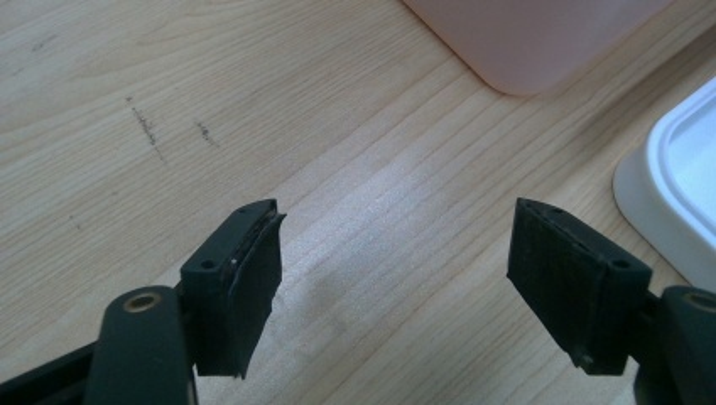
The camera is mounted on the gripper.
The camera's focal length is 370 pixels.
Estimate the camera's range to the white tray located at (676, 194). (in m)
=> 0.121 metres
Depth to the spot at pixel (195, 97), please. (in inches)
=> 6.6 inches
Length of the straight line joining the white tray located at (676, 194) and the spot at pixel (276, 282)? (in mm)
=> 132 millimetres
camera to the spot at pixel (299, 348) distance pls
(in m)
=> 0.135 metres
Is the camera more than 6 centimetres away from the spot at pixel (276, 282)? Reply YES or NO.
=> YES
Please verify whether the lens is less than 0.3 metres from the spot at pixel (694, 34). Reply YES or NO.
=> YES
